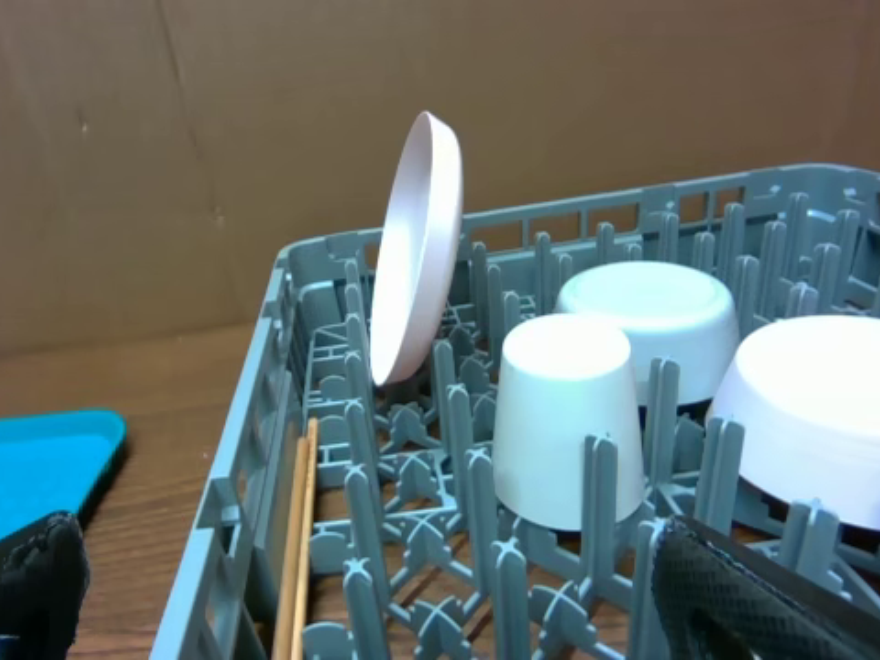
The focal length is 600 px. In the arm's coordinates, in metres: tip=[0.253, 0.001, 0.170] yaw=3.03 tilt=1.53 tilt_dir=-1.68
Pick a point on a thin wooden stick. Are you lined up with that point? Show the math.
Thin wooden stick: at (288, 583)
Going straight down, the gripper lands: below the picture
Offset right in the picture ≈ -0.060 m
Offset up in the picture ≈ 0.126 m
Picture right, in the arm's axes = (cos(yaw), sin(yaw)) = (cos(3.03), sin(3.03)) = (-0.994, 0.111)
Picture up, in the arm's axes = (-sin(yaw), cos(yaw)) = (-0.111, -0.994)
Move = offset right × picture right + offset up × picture up = -0.060 × (-0.994, 0.111) + 0.126 × (-0.111, -0.994) = (0.046, -0.132) m
Goal = tip + move = (0.253, 0.001) + (0.046, -0.132) = (0.299, -0.131) m
Length of the move = √(0.046² + (-0.132)²) = 0.140 m
Lined up (within 0.02 m)? 0.140 ≥ 0.02, so no
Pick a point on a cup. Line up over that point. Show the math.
Cup: at (565, 374)
Going straight down, the gripper lands: below the picture
Offset right in the picture ≈ 0.074 m
Offset up in the picture ≈ 0.149 m
Picture right, in the arm's axes = (cos(yaw), sin(yaw)) = (cos(3.03), sin(3.03)) = (-0.994, 0.111)
Picture up, in the arm's axes = (-sin(yaw), cos(yaw)) = (-0.111, -0.994)
Move = offset right × picture right + offset up × picture up = 0.074 × (-0.994, 0.111) + 0.149 × (-0.111, -0.994) = (-0.090, -0.140) m
Goal = tip + move = (0.253, 0.001) + (-0.090, -0.140) = (0.163, -0.139) m
Length of the move = √((-0.090)² + (-0.140)²) = 0.166 m
Lined up before moving (within 0.02 m)? 0.166 ≥ 0.02, so no
